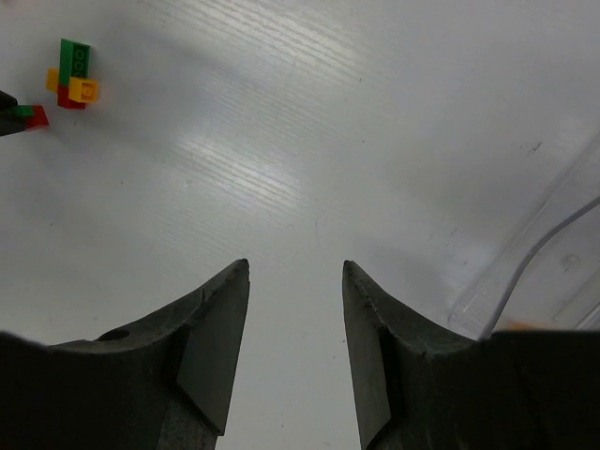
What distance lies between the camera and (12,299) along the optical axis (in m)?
0.371

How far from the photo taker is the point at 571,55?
0.197 metres

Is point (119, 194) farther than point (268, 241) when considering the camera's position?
Yes

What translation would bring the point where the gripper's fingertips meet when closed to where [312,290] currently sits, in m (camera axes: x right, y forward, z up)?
(0.009, 0.128, -0.032)

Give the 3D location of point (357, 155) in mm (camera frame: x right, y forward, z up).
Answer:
(33, 241, 44)

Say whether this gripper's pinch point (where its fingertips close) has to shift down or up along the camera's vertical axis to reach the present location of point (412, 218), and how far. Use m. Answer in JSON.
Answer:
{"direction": "up", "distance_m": 0.021}

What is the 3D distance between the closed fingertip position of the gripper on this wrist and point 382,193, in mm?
116

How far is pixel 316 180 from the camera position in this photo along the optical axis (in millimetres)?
253

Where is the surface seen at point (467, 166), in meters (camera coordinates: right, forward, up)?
(0.098, 0.226, 0.035)

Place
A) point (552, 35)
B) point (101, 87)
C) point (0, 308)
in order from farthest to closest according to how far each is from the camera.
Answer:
point (0, 308) > point (101, 87) > point (552, 35)

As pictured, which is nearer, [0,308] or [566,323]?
[566,323]

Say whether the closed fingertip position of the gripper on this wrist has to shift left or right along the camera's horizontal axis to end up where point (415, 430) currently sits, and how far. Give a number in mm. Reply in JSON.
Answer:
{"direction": "right", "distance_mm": 22}

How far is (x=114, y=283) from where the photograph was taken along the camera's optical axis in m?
0.328

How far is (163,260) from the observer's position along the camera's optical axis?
12.07 inches

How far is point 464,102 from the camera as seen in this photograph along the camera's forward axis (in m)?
0.216

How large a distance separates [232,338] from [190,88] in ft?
0.658

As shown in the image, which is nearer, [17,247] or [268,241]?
[268,241]

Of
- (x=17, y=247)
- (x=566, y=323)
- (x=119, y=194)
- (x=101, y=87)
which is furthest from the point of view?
(x=17, y=247)

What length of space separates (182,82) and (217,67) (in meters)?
0.029

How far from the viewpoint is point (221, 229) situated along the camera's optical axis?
283mm

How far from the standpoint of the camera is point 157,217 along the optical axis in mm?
296

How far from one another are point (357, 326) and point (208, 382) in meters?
0.041

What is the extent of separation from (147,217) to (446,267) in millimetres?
232

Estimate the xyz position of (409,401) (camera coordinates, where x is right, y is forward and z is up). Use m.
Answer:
(0.016, 0.056, -0.027)

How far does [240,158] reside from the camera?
0.263 metres

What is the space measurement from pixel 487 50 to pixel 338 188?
0.388 ft

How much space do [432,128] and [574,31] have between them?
0.277 ft
